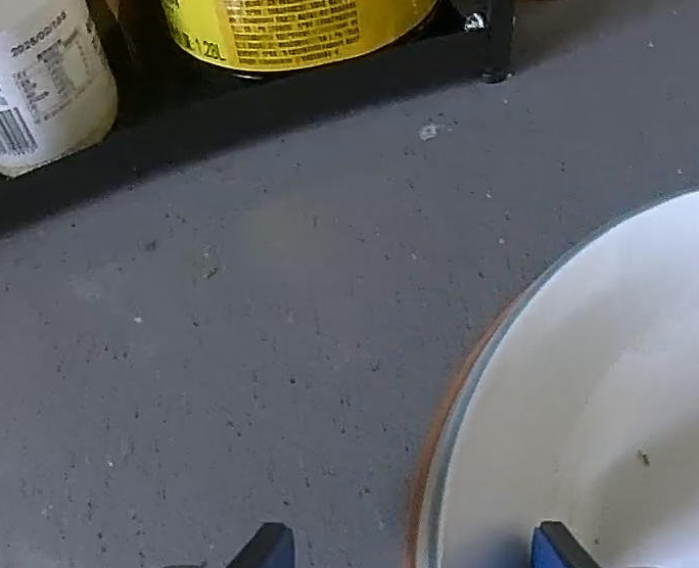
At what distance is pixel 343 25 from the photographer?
22.2 cm

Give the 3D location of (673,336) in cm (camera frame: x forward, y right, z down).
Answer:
(17.0, 7.7, 1.2)

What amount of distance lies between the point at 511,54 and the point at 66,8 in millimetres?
149

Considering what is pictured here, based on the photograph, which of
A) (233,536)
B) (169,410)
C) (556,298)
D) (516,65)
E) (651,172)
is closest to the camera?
(556,298)

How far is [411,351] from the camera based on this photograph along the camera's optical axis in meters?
0.208

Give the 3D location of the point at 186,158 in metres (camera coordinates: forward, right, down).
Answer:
(0.249, -0.055, -0.042)

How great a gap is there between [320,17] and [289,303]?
0.086m

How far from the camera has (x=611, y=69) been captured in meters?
0.265

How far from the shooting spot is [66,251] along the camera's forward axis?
0.237 meters

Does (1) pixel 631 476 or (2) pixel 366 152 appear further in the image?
(2) pixel 366 152

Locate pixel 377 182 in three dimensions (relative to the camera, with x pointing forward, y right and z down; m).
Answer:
(0.241, 0.009, -0.032)

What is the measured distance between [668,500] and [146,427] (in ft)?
0.448

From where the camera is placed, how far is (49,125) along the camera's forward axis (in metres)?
0.226

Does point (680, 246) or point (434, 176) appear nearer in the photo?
point (680, 246)

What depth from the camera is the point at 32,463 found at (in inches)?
7.82

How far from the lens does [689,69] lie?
0.868 feet

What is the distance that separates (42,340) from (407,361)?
0.111 meters

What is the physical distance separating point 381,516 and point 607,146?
0.145 m

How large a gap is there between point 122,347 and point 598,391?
0.439 ft

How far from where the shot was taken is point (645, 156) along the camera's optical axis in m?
0.241

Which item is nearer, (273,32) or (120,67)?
(273,32)

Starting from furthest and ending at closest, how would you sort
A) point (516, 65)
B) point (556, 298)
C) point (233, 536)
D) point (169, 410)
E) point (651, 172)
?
point (516, 65), point (651, 172), point (169, 410), point (233, 536), point (556, 298)

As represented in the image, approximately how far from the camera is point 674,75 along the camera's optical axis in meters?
0.263
